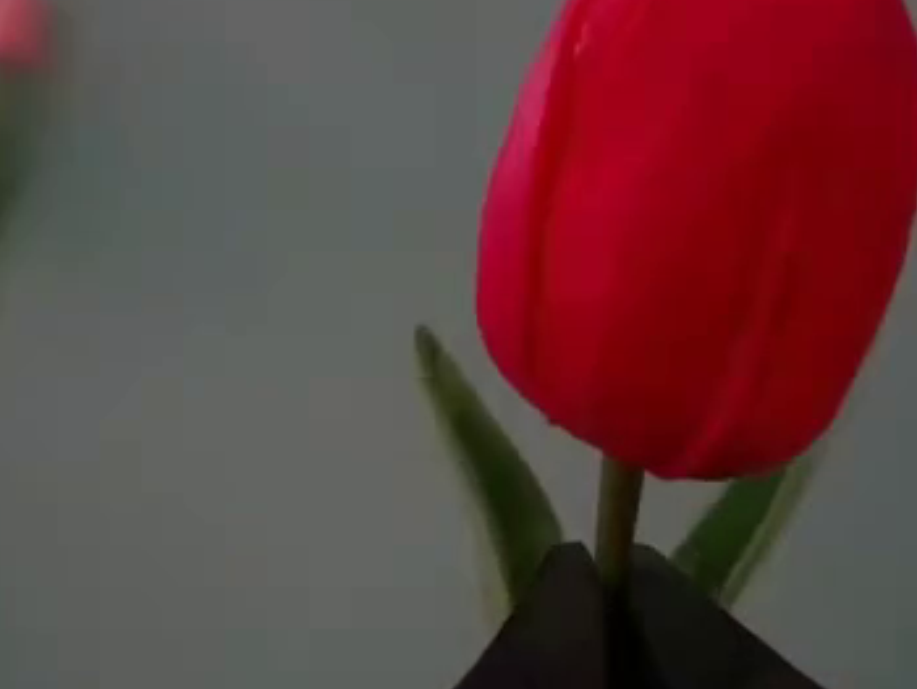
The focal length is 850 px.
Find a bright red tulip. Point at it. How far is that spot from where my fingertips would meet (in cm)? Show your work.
Where the fingertips would meet: pixel (608, 577), depth: about 10.9 cm
Bright red tulip: pixel (708, 179), depth: about 7.6 cm
Ahead = object depth - fingertip depth = 7.6 - 10.9 = -3.3 cm
Right of the fingertips: about 0.6 cm
Down from the fingertips: about -4.1 cm
Distance = sqrt(ahead^2 + right^2 + down^2) = sqrt((-3.3)^2 + 0.6^2 + (-4.1)^2) = 5.3 cm
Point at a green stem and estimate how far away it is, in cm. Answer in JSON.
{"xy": [619, 538], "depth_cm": 10.4}
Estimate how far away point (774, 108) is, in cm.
7.5
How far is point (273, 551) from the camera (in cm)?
30.3
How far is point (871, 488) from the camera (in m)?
0.208
